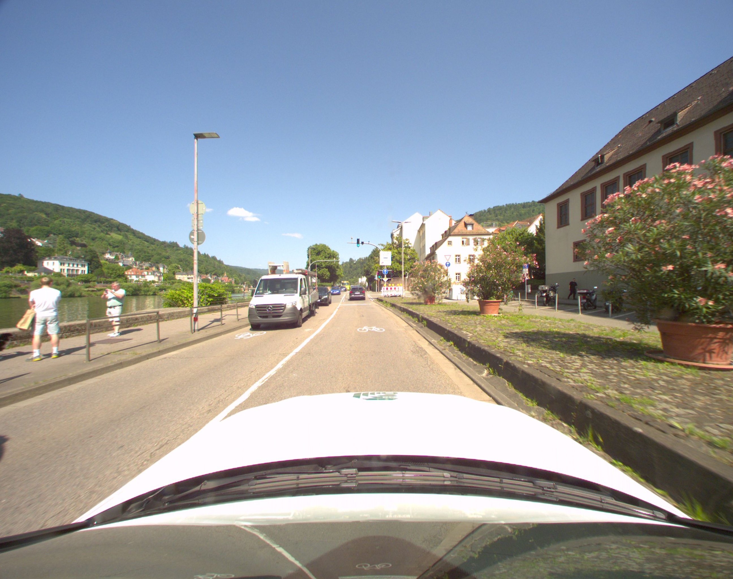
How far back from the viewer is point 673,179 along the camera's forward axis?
3.61m

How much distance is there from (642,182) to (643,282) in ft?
4.75

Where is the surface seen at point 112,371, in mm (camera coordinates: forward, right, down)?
(5577, -5269, 1683)

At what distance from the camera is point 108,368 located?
557 cm

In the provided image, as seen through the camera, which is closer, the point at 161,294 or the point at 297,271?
the point at 297,271

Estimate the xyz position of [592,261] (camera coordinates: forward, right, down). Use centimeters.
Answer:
(438, 352, -41)

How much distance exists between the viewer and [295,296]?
11204mm

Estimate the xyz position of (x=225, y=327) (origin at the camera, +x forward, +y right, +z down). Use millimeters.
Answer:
(10678, -5678, 1523)

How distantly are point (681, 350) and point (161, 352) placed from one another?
33.6ft

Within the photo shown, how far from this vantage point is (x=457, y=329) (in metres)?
6.81

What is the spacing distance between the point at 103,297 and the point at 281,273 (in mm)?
7176

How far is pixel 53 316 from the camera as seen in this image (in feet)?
20.0

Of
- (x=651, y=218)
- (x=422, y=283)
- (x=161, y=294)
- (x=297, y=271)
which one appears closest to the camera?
(x=651, y=218)

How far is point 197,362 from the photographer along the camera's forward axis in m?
6.04

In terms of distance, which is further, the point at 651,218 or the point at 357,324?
the point at 357,324

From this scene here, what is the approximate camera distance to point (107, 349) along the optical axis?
6.97m

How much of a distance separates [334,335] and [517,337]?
5208mm

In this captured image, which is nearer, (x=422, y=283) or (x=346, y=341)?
(x=346, y=341)

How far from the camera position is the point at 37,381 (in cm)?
453

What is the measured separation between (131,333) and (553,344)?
12.1 meters

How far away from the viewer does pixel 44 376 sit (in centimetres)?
486

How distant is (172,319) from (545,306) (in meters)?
22.0

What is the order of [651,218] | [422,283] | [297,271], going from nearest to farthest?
1. [651,218]
2. [297,271]
3. [422,283]
